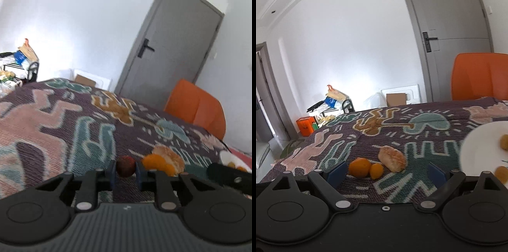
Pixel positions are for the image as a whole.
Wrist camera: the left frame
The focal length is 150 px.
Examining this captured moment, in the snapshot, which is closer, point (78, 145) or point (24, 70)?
point (78, 145)

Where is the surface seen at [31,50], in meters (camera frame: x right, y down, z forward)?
(-1.111, -0.906, 1.255)

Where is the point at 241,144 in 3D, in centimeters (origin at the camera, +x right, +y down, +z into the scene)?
(86.8, 13.3, 81.6)

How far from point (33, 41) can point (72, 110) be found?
68.38 inches

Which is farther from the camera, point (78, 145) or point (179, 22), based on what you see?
point (179, 22)

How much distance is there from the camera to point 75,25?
1.25m

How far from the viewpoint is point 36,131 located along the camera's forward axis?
0.590 feet

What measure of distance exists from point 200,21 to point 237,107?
46.45 inches

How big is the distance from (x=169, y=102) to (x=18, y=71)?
1.63 meters

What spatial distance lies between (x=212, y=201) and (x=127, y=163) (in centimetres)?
9.1

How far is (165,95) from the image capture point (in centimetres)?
171.7

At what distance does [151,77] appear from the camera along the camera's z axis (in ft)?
5.24

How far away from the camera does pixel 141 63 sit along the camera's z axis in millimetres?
1517

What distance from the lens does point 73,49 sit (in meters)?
1.39

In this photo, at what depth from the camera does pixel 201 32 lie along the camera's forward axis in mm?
1317

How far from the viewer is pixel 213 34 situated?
51.84 inches

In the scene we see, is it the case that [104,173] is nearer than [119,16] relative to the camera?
Yes
